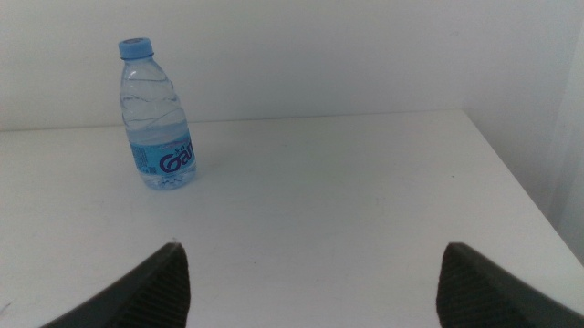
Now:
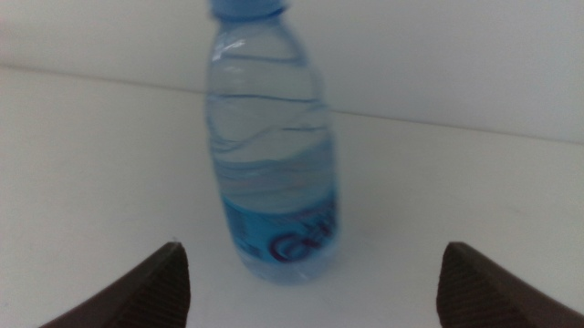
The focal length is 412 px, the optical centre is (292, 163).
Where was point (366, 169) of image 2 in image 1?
[209, 144]
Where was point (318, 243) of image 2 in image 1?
[184, 162]
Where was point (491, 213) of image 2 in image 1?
[270, 149]
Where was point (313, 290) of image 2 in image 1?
[186, 189]
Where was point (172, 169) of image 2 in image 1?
[92, 163]
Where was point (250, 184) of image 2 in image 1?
[147, 131]
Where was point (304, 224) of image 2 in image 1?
[175, 150]
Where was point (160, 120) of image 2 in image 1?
[73, 144]
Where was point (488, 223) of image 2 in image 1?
[269, 153]
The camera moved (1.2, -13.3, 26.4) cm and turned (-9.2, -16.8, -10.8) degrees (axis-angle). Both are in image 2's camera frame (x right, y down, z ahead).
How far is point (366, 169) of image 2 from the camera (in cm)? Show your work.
In image 1: (209, 144)
Lens distortion: small
With the camera's turn undone = (209, 144) rotated by (9.2, 16.8, 10.8) degrees = (342, 73)
Shift in y = 73 - 169 = -96 px
Pixels from centre = 73 - 163 = -90 px
Depth = (focal length * move down - pixels from centre * move ahead) / shift = (412 * (-13.3) - (-90) * 26.4) / (-96) = (-5479.6 - (-2376)) / (-96) = -3103.6 / (-96) = 32.3 cm
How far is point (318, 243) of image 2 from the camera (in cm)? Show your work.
In image 1: (184, 162)
Lens distortion: small
With the camera's turn undone = (184, 162) rotated by (9.2, 16.8, 10.8) degrees = (314, 88)
Shift in y = 88 - 243 = -155 px
Pixels from centre = 88 - 163 = -75 px
Depth = (focal length * move down - pixels from centre * move ahead) / shift = (412 * (-13.3) - (-75) * 26.4) / (-155) = (-5479.6 - (-1980)) / (-155) = -3499.6 / (-155) = 22.6 cm
